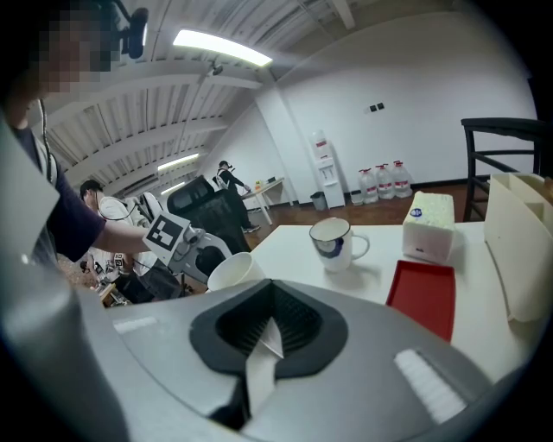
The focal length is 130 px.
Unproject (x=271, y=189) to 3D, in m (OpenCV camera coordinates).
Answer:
(-0.056, -0.760, 3.638)

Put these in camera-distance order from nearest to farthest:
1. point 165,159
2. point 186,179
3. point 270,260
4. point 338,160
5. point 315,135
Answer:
point 270,260
point 315,135
point 338,160
point 165,159
point 186,179

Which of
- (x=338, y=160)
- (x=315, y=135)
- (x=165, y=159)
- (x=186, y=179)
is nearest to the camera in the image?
(x=315, y=135)

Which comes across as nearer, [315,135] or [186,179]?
[315,135]

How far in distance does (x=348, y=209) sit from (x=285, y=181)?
1.688 metres

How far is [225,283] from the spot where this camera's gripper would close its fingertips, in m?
0.158

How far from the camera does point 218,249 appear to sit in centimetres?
26.7

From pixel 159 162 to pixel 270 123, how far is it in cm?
381.9

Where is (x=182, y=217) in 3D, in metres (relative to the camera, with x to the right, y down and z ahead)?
(-0.595, 0.005, 0.757)

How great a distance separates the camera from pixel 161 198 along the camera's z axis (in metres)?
4.255

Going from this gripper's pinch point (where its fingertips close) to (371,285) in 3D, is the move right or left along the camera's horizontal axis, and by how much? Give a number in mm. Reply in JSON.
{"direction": "right", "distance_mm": 186}

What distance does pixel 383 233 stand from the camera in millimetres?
275

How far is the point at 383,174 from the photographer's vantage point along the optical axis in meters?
1.617

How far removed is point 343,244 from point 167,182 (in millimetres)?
6244

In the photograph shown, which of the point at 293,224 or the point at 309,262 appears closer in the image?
the point at 309,262

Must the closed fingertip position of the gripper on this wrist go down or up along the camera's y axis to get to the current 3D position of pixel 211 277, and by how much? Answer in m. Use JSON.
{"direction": "down", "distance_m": 0.055}

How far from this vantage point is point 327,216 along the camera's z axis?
6.904ft

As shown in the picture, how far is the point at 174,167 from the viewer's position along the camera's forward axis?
4.119 metres

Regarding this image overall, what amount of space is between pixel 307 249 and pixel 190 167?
235.16 inches

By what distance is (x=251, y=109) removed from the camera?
2.552 metres

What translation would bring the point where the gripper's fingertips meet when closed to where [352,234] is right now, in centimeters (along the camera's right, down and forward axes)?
(14.8, -2.1, 10.7)

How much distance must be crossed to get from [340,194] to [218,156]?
4.073m

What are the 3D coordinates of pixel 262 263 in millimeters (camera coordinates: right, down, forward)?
(-36, 150, 398)

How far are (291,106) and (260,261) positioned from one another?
109.14 inches

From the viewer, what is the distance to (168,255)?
0.610 feet

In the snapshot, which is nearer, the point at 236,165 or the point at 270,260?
the point at 270,260

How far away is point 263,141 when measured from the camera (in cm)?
288.2
